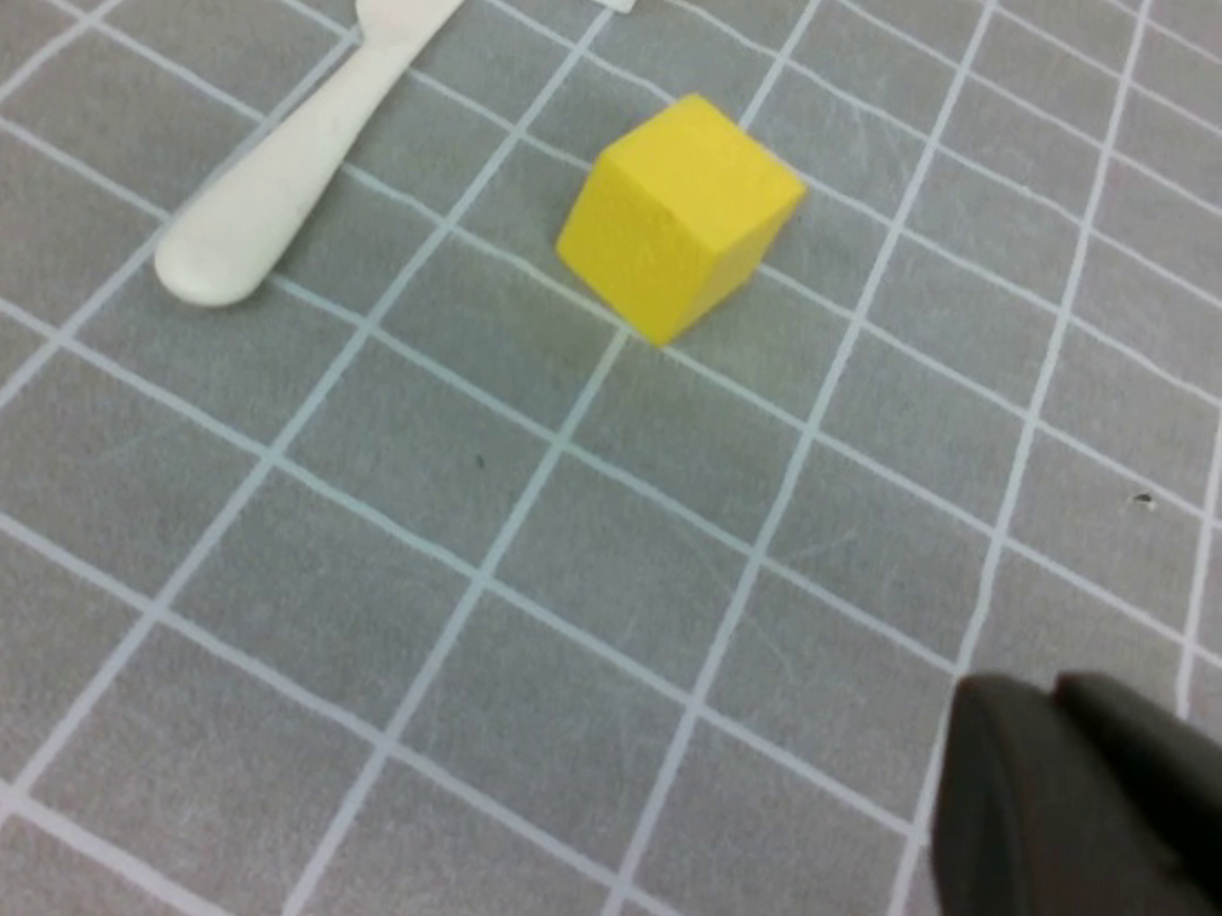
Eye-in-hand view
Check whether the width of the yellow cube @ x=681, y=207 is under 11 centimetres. yes
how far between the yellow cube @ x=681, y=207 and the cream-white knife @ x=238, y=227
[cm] approx 9.4 centimetres
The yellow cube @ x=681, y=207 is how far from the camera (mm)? About 288 millimetres from the camera.
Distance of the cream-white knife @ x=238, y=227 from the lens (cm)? It's about 28.5 centimetres away.
